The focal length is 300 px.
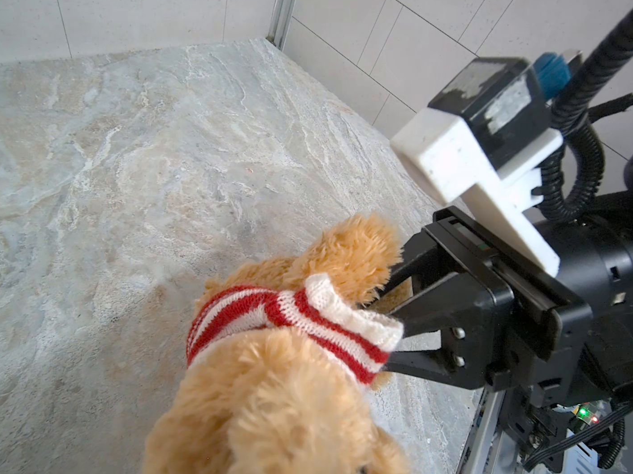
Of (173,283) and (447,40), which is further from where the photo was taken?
(447,40)

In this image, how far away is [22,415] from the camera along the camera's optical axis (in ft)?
0.611

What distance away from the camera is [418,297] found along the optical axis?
0.527 ft

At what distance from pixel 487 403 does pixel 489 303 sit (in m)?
0.292

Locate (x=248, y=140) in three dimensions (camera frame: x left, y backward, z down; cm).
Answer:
(11.2, -48.2, -14.0)

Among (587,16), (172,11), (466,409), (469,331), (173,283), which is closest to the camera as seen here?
(469,331)

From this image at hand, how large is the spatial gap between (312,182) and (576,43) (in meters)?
0.440

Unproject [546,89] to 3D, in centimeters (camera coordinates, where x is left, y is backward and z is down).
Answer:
(-8.5, -12.9, -5.1)

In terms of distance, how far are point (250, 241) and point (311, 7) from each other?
60.7 cm

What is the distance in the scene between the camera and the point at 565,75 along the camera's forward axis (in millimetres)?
128

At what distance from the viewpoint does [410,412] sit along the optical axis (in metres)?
0.315

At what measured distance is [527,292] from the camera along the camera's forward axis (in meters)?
0.146

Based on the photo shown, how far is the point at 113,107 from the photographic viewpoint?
1.346 feet

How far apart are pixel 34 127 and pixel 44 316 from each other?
0.242 metres

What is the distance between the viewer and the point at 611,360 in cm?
32.2

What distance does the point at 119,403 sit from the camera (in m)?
0.215

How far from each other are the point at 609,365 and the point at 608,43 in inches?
13.36

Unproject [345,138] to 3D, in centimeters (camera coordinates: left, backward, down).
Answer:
(-5.0, -60.3, -17.3)

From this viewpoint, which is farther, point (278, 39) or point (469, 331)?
point (278, 39)

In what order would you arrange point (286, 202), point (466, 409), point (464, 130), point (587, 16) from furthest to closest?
point (587, 16), point (286, 202), point (466, 409), point (464, 130)

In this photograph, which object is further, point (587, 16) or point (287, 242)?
point (587, 16)

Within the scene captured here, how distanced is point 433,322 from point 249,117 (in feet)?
1.544

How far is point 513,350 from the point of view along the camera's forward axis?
154 mm
